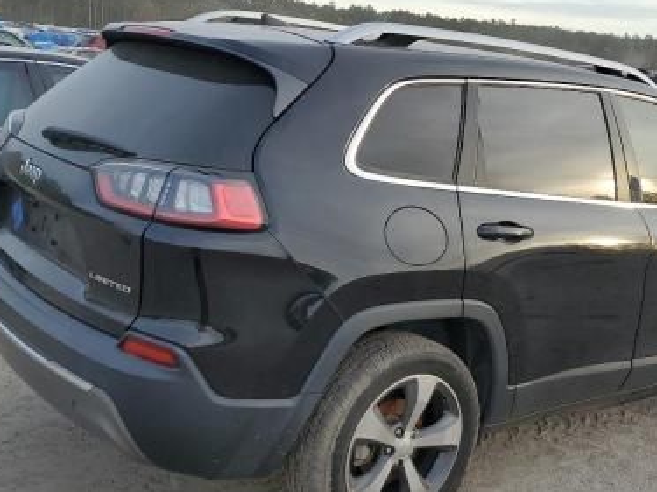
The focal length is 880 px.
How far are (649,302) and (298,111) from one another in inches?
73.2

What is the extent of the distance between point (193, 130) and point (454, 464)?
1512mm

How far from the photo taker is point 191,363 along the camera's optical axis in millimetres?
2592

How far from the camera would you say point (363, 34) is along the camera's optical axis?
125 inches

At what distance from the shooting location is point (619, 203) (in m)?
3.56

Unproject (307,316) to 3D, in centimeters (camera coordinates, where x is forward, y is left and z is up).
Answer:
(271, 6, -22)

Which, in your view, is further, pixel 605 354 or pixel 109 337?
pixel 605 354

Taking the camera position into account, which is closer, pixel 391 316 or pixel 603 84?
pixel 391 316

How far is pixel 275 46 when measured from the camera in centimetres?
294

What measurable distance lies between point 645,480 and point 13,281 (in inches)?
106

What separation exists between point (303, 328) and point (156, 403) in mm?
486

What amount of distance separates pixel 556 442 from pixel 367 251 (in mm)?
1793

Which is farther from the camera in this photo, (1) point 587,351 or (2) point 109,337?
(1) point 587,351

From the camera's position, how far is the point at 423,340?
3027mm

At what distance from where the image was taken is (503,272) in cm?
314

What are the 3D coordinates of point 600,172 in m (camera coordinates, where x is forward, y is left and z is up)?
(3.54, -1.11, 0.30)

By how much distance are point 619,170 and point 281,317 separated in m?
1.72

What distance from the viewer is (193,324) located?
2613mm

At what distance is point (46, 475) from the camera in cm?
353

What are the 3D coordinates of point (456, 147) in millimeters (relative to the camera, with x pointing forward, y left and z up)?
(3127, -455, 349)

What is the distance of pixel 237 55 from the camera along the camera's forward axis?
9.49 ft
